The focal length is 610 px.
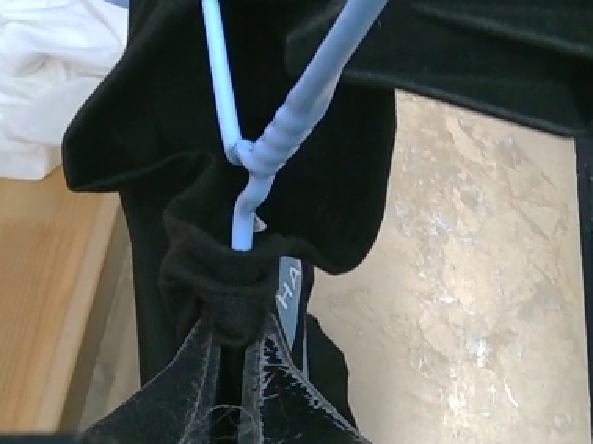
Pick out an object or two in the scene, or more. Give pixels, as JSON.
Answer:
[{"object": "thin hanger", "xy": [308, 104]}]

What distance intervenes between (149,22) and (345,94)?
5.9 cm

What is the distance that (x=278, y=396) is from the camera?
3.66 inches

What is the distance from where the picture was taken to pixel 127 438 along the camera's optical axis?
74 mm

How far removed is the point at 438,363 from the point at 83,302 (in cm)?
25.7

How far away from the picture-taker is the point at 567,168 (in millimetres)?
545

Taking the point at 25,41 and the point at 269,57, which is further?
the point at 25,41

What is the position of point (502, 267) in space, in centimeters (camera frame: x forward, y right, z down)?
(49.5, 16.5, 3.7)

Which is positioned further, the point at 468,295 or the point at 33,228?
the point at 468,295

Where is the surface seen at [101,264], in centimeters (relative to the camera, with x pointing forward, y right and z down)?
(39.7, -12.9, 2.8)

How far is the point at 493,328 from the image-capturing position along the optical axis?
1.552 ft

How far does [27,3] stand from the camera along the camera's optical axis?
45.1 centimetres

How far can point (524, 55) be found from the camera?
149mm

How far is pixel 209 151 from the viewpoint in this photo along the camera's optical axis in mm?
177

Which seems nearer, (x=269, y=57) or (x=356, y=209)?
(x=269, y=57)

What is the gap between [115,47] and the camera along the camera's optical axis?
45.0cm

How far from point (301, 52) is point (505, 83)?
0.052m

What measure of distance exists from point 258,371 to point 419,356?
0.373 meters
